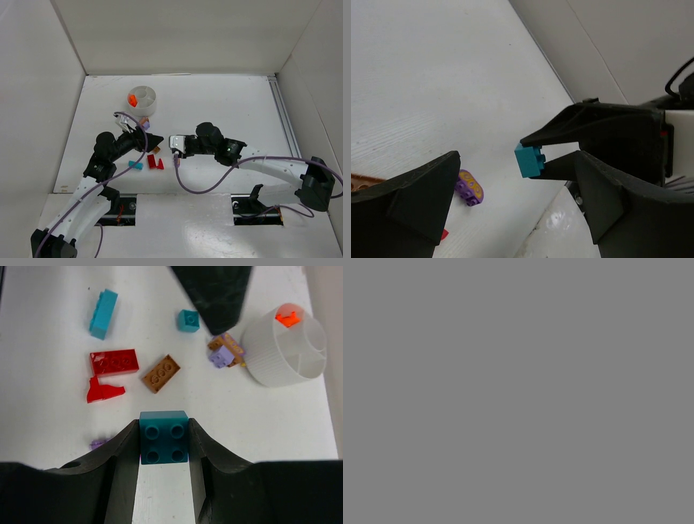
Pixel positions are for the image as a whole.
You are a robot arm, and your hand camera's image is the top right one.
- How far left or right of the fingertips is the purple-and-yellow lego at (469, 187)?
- Left: 77 millimeters
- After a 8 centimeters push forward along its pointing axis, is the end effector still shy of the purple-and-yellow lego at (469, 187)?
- No
